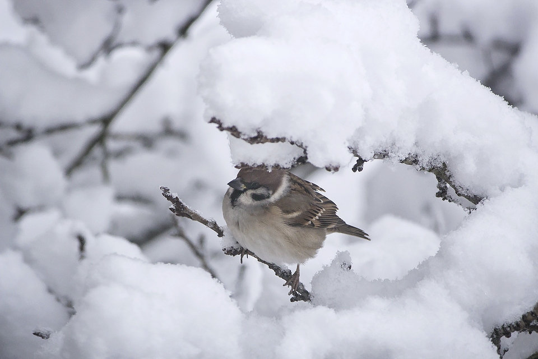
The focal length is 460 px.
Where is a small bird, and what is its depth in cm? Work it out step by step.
Position in the image: (281, 216)
Opposite edges: (226, 193), (369, 239)
Span in pixels = √((369 - 226)² + (239 - 193)²) = 150 px
True span ≈ 12.2 cm
Depth = focal length × true span / span in pixels = 460 × 12.2 / 150 = 37.4 cm
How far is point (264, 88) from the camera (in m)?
0.21
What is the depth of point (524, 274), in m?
0.23
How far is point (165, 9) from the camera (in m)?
0.54
